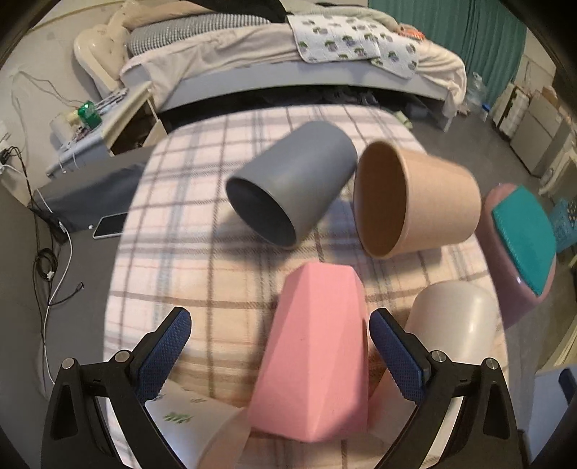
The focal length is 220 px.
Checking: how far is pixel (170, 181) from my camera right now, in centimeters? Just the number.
23.8

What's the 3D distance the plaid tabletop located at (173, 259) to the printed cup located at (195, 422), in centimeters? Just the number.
14.3

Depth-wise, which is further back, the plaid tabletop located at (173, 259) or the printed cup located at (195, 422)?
plaid tabletop

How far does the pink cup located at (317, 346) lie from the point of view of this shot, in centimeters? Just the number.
9.6

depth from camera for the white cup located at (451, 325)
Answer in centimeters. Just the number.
8.7

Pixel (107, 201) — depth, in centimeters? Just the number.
43.3

